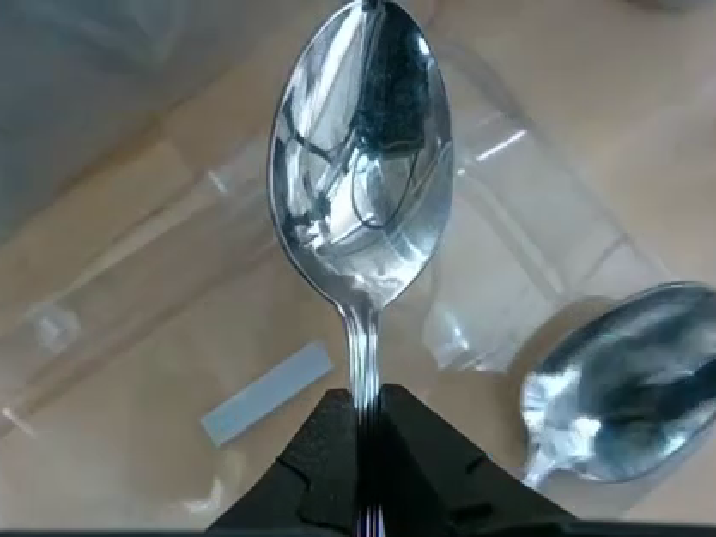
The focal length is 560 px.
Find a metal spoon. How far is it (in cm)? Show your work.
Position in the image: (364, 156)
Edges: (277, 235), (438, 235)
Size in pixels = 438 - 277 = 161 px
Real size: about 3.3 cm
Distance = focal length * real size / size in pixels = 560 * 3.3 / 161 = 11.5 cm
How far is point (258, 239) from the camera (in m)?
0.154
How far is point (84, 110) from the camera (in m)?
0.144
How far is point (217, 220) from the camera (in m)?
0.154
